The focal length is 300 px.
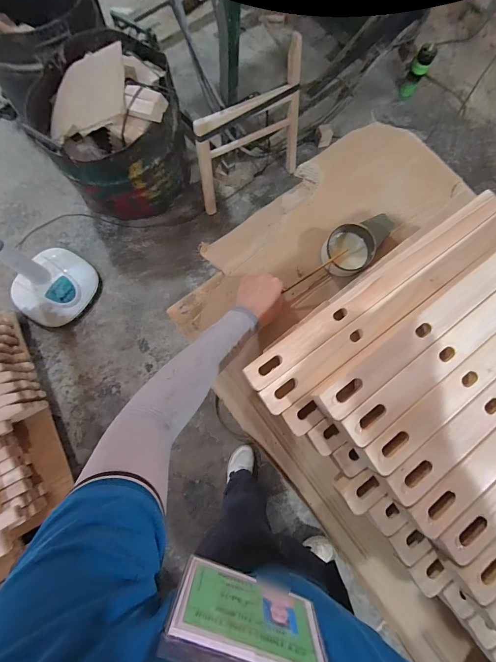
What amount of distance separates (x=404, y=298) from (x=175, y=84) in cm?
200.1

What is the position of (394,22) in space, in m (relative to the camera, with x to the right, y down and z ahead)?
(0.690, -1.454, 1.430)

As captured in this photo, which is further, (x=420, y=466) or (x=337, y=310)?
(x=337, y=310)

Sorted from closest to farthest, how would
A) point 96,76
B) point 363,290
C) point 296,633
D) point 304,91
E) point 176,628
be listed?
1. point 176,628
2. point 296,633
3. point 363,290
4. point 96,76
5. point 304,91

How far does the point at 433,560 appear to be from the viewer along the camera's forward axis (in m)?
0.312

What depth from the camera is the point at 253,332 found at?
427 millimetres

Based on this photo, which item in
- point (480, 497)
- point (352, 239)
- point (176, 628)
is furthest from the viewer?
point (352, 239)

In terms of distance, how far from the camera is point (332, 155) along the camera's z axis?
677mm

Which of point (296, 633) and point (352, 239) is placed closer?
point (296, 633)

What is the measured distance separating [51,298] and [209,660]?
140.8 cm

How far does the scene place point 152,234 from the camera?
1.419 m

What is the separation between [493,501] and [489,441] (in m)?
0.056

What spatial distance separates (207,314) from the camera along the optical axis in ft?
1.741

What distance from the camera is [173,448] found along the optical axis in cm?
119.1

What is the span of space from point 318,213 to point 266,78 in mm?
1755

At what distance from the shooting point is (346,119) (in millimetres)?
1653

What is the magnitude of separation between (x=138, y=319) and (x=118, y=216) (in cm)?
48.3

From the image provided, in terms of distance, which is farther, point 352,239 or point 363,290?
point 352,239

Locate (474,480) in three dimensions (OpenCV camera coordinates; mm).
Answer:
(225, 148, 298)

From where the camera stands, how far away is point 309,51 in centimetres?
173.5

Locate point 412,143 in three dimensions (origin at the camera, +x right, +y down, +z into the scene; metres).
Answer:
(0.338, -0.386, 0.622)

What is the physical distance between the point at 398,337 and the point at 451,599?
0.903 feet

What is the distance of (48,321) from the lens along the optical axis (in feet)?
4.153
